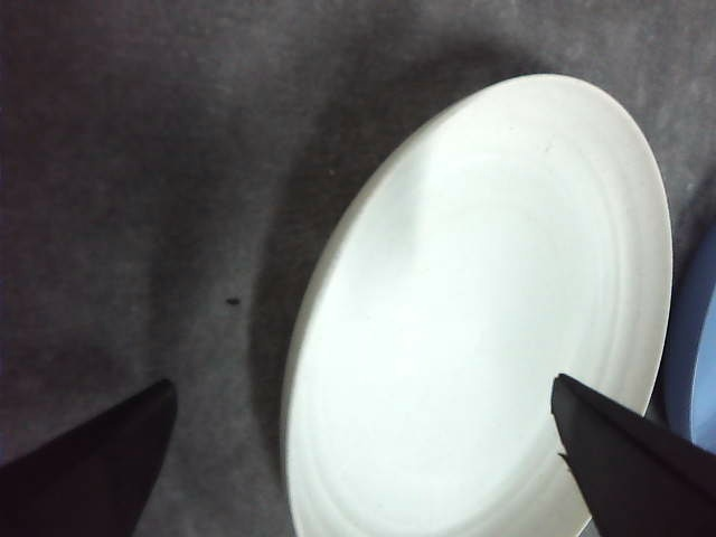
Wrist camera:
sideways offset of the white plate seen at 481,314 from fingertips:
0.046m right.
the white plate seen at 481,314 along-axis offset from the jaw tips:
0.082m.
